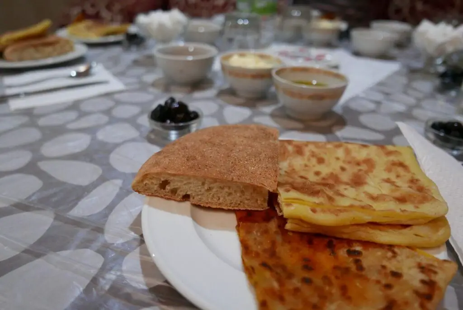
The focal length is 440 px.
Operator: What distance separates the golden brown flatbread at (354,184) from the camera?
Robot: Approximately 35.3 cm
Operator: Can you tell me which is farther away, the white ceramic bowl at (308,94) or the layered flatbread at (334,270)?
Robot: The white ceramic bowl
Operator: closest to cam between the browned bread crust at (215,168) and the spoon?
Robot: The browned bread crust
